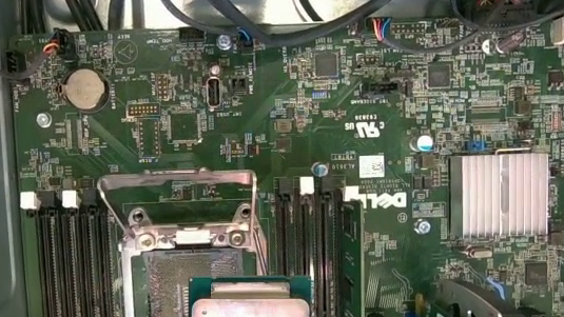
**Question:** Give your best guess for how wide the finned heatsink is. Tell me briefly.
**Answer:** Probably around 4.8 centimeters.

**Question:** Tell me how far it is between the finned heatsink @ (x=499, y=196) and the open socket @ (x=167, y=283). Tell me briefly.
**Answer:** About 17.7 centimeters, straight-line.

